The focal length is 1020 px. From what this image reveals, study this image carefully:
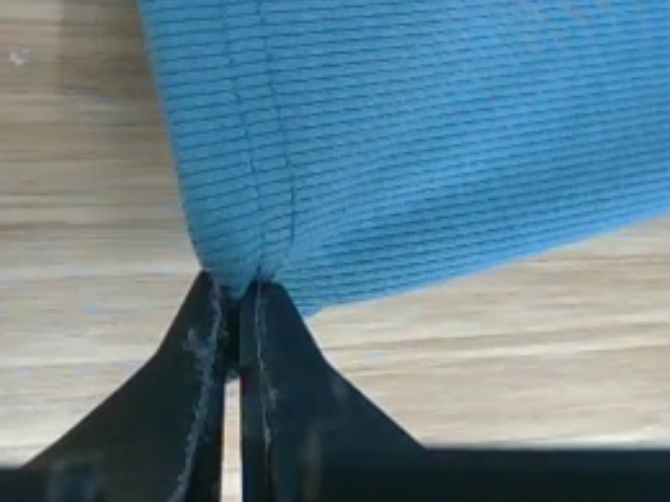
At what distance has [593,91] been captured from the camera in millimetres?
178

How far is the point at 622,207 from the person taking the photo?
0.189 meters

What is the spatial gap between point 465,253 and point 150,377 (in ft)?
0.286

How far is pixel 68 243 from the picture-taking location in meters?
0.165

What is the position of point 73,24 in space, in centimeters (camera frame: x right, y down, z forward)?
(-3.9, -3.4, 14.8)

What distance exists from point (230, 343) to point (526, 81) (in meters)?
0.080

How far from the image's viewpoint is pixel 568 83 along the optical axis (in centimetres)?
17.6

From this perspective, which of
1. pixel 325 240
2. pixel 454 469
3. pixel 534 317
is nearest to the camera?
pixel 454 469

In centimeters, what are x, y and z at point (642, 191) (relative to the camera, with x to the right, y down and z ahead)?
(5.6, -1.1, 18.9)

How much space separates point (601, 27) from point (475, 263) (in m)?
0.046

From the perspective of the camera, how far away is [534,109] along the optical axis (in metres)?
0.175

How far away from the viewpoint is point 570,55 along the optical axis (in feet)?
0.571

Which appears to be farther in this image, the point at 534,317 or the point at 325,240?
the point at 534,317

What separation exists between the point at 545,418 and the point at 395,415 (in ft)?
0.116

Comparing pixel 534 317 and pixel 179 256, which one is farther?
pixel 534 317

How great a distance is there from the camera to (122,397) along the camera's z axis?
100mm

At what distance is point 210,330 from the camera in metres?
0.122

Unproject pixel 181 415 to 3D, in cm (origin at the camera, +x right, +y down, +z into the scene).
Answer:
(-1.4, 1.5, 9.4)

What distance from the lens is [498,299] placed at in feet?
0.659

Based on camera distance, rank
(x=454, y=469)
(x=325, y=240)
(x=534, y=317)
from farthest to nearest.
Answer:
(x=534, y=317) > (x=325, y=240) > (x=454, y=469)

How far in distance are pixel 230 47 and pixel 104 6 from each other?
2.0cm

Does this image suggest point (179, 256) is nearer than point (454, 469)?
No
